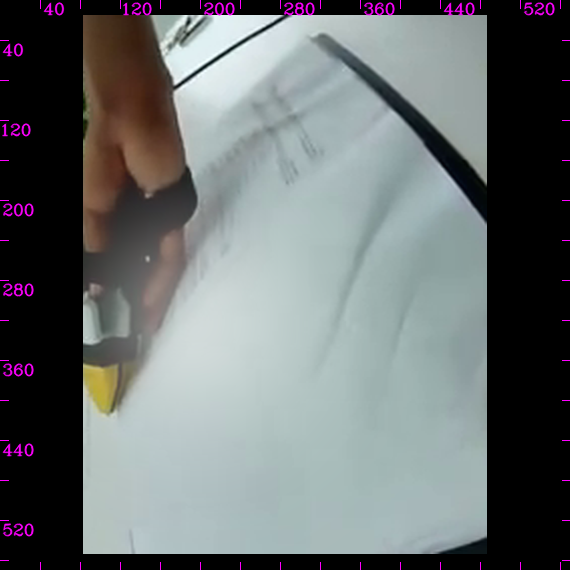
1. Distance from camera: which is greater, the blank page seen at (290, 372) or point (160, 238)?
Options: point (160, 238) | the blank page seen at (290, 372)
point (160, 238)
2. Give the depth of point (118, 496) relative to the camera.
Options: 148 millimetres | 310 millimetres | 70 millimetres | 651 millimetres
310 millimetres
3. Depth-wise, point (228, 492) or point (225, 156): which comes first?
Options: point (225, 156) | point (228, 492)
point (228, 492)
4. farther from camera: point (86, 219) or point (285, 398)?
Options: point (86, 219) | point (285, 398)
point (86, 219)
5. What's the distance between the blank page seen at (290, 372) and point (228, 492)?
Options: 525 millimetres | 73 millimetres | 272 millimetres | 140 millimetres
73 millimetres
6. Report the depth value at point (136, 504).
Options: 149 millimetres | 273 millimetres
273 millimetres
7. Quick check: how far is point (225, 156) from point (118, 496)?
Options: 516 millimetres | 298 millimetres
298 millimetres
